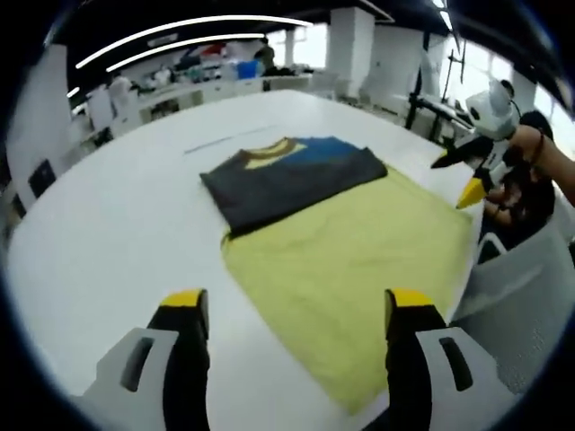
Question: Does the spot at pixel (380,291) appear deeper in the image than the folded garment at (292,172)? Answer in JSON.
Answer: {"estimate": false}

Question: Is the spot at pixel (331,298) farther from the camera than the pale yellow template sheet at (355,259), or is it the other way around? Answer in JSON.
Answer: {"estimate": "pale yellow template sheet at (355,259)"}

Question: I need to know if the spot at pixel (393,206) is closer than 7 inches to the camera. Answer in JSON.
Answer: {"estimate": false}

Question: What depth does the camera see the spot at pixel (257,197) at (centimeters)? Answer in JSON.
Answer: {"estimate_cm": 26.6}

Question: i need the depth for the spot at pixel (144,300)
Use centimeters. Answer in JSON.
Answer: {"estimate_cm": 14.7}

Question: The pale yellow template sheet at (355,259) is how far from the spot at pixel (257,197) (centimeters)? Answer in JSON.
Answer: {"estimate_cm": 15.5}

